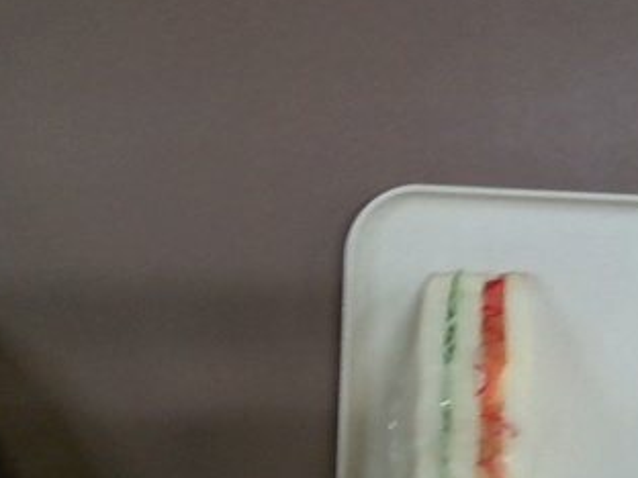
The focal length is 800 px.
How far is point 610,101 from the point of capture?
1.228 ft

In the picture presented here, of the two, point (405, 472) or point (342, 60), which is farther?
point (342, 60)

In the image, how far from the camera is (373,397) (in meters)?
0.396

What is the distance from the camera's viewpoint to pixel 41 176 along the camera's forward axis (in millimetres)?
417

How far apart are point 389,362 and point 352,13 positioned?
0.172 m

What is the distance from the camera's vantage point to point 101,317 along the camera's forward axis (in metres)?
0.416

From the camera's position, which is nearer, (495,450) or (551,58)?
(495,450)

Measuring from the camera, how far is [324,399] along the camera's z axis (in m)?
0.402

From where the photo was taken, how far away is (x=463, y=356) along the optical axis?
359 millimetres

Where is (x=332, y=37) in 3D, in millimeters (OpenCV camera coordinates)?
(7, -98, 393)

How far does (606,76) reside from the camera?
37.4 centimetres

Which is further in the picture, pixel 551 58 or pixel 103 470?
pixel 103 470

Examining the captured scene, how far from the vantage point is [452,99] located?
385mm

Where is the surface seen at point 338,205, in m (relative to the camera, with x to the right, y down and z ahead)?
(0.010, -0.016, 0.396)

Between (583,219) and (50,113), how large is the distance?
26.9cm

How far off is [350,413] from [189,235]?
12.1 cm

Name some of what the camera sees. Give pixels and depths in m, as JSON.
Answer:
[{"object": "sandwich", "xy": [469, 429], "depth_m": 0.330}]

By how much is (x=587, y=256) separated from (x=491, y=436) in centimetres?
10.8
